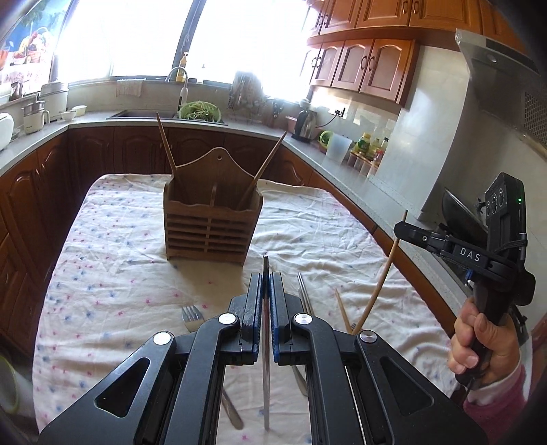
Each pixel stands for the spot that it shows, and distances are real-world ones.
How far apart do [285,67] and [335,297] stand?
2072mm

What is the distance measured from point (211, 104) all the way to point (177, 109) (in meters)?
0.300

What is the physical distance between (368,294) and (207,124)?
4.005 ft

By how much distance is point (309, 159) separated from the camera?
102.6 centimetres

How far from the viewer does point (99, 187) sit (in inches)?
17.18

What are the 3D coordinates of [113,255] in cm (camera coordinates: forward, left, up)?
(30.1, 26.3, -5.4)

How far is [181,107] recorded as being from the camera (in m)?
1.263

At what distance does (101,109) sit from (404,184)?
2168mm

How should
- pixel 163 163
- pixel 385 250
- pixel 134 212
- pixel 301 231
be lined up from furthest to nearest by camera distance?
pixel 163 163
pixel 385 250
pixel 301 231
pixel 134 212

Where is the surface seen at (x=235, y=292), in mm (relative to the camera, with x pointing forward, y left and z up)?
(327, 44, -110)

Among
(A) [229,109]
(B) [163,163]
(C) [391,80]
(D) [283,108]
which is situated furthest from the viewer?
(D) [283,108]

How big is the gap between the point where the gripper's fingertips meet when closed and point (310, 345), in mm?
69

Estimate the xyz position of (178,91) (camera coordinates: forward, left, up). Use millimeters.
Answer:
(1335, 671, 1049)

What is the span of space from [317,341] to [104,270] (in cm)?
35.1

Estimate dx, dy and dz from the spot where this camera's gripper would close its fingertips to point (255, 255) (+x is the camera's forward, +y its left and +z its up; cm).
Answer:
(28.1, 1.5, -2.6)

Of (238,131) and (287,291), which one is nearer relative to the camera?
(287,291)

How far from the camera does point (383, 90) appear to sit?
81.6 cm

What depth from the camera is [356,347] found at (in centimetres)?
6.1

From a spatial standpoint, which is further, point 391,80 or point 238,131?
point 238,131

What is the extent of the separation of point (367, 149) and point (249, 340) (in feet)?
4.822

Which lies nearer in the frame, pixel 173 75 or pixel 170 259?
pixel 170 259

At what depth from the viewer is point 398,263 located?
0.557 metres

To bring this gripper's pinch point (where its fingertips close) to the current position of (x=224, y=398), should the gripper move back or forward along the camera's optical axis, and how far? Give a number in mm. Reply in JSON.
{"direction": "forward", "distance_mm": 54}

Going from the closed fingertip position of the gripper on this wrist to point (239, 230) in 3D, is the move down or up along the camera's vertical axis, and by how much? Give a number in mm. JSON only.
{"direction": "up", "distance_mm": 25}

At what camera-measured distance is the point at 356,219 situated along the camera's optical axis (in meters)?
0.674

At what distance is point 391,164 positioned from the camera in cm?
89.3

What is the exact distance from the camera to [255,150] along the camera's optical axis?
4.333 ft
